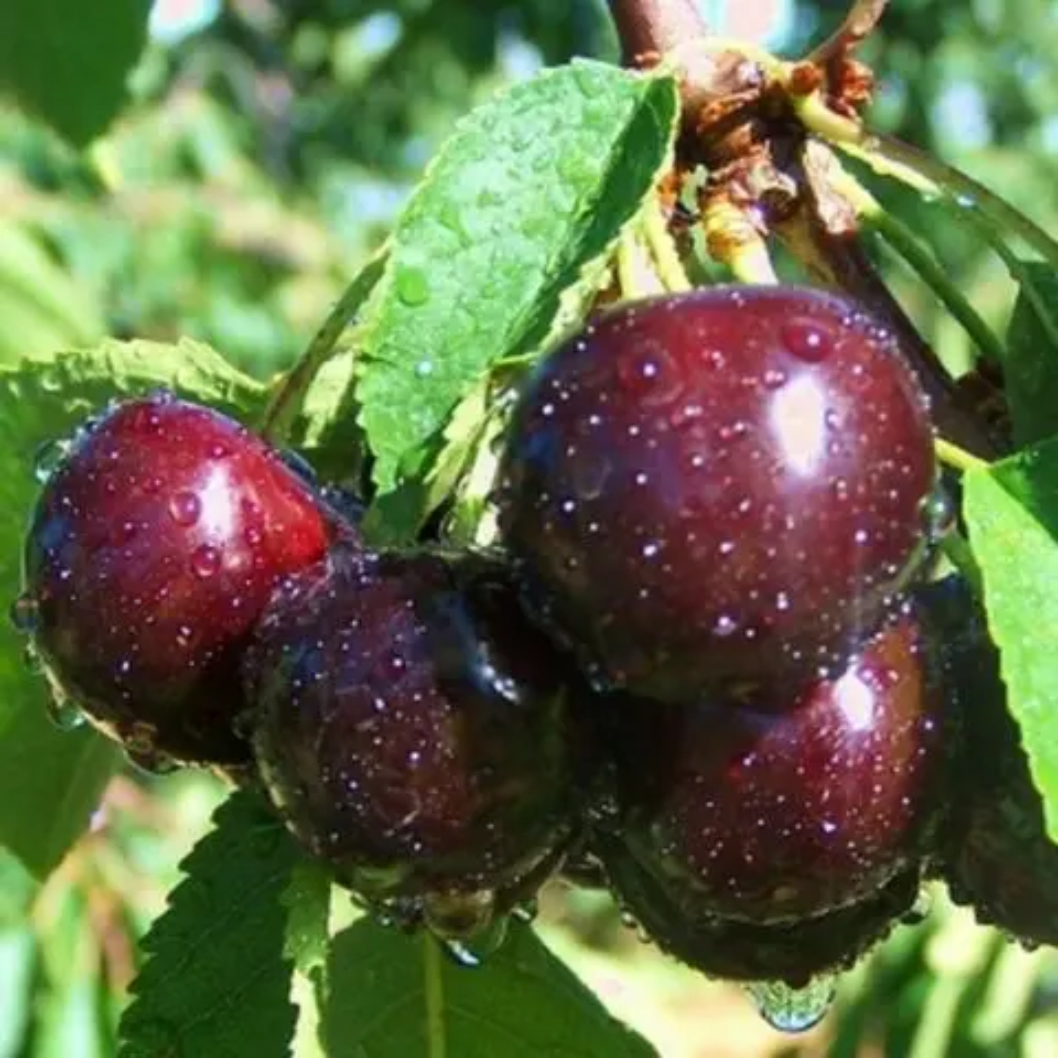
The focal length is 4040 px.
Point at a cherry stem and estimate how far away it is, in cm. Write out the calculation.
Location: (318, 353)
Opposite edges: (265, 437), (386, 245)
Size in pixels = √((386 - 265)² + (437 - 245)²) = 227 px
True size ≈ 1.3 cm
Depth = focal length × true size / size in pixels = 4040 × 1.3 / 227 = 23.1 cm
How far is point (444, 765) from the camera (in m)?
0.21
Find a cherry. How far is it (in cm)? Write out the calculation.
Location: (719, 486)
Opposite edges: (530, 600), (909, 375)
Size in pixels = √((909 - 530)² + (600 - 375)²) = 441 px
True size ≈ 2.2 cm
Depth = focal length × true size / size in pixels = 4040 × 2.2 / 441 = 20.2 cm
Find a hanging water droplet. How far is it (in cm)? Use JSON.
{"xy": [794, 1001], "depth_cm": 23.6}
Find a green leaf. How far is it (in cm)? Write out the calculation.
Location: (503, 243)
Opposite edges: (366, 433), (622, 71)
Size in pixels = √((622 - 366)² + (433 - 71)²) = 443 px
True size ≈ 2.4 cm
Depth = focal length × true size / size in pixels = 4040 × 2.4 / 443 = 21.9 cm
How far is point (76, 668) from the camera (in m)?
0.22
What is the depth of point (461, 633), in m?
0.21
